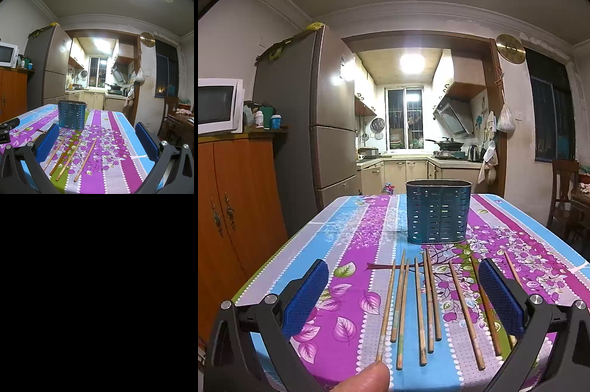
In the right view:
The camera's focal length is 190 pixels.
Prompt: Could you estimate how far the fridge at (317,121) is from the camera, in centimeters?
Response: 88.5 cm

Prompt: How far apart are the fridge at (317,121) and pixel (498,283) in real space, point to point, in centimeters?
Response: 103.4 cm

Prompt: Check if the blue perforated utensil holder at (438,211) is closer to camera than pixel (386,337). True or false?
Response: false

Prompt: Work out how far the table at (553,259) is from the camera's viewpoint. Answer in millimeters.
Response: 289 mm

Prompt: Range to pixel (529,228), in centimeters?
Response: 45.3 cm

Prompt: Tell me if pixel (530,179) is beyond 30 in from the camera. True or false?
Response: true

